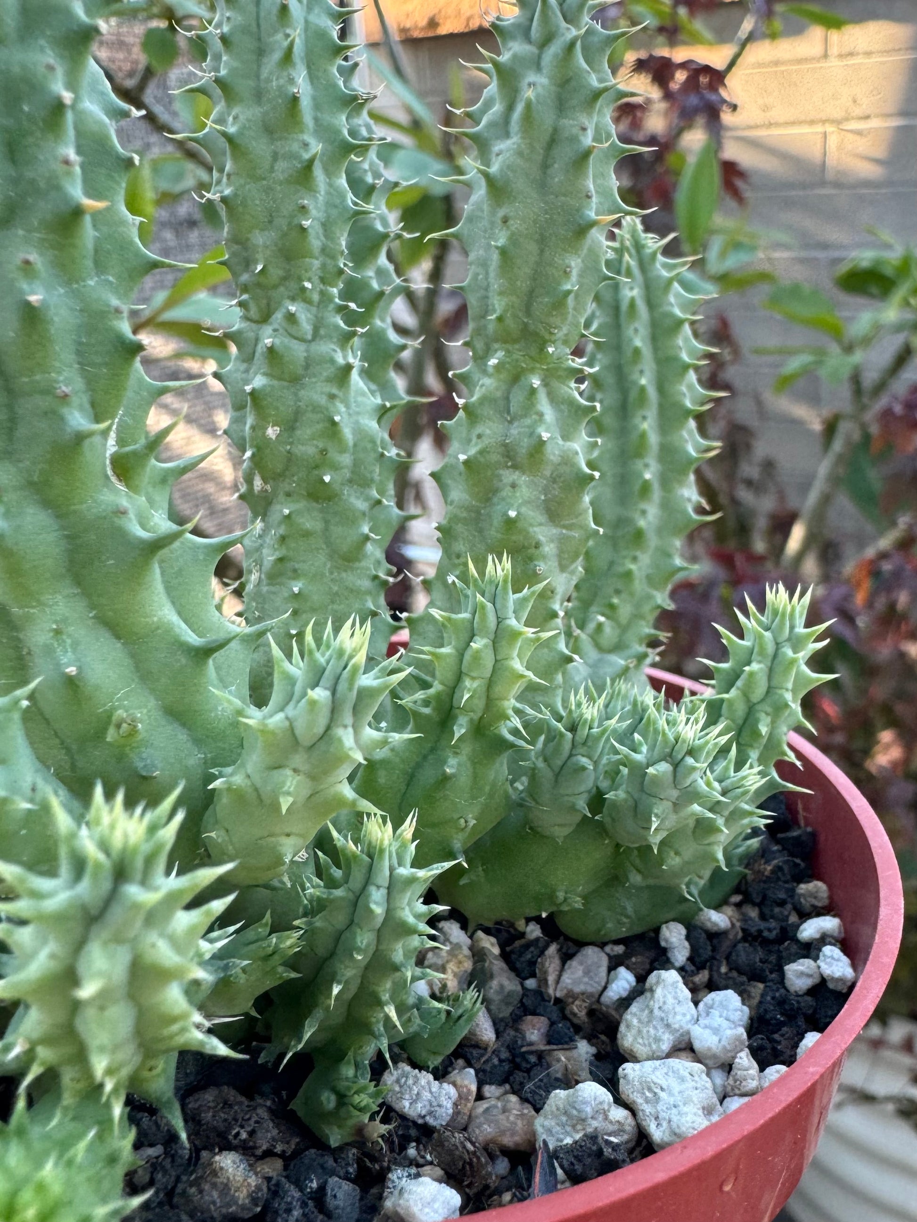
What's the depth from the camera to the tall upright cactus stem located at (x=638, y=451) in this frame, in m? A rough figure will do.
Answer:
around 0.26 m
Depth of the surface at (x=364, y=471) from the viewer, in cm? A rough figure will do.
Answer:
around 23 cm
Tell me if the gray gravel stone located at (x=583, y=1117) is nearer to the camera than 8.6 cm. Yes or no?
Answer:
no
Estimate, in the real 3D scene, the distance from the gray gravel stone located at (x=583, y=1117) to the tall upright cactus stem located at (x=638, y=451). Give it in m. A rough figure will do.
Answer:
around 0.10 m
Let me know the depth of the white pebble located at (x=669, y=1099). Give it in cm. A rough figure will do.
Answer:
around 21 cm
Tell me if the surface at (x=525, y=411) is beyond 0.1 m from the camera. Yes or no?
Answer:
yes
